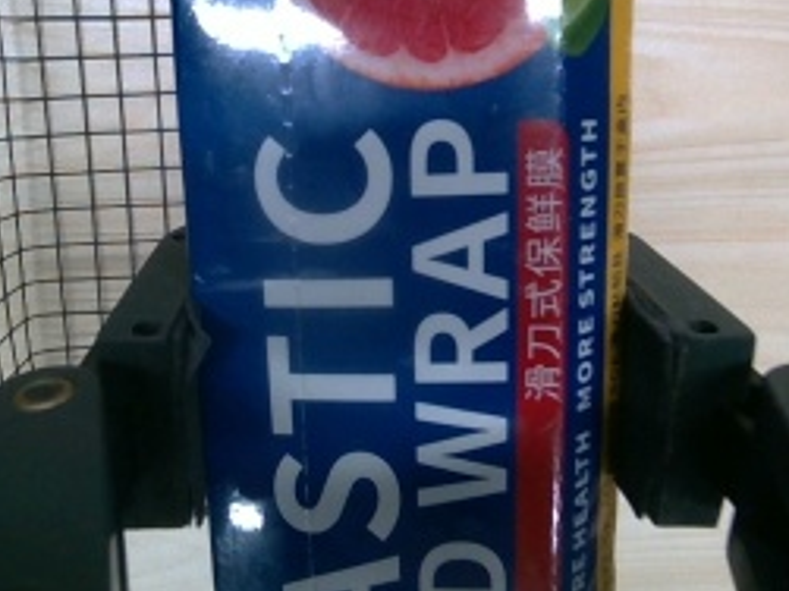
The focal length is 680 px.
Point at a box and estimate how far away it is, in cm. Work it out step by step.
Position in the image: (400, 243)
Edge pixels: (190, 226), (623, 226)
Apparent span = 623 − 190 = 433 px
Actual span ≈ 4.7 cm
Distance from the camera = focal length × actual span / apparent span = 680 × 4.7 / 433 = 7.4 cm
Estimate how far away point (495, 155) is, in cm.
7.0
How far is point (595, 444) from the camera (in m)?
0.076
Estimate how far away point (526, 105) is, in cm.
6.9
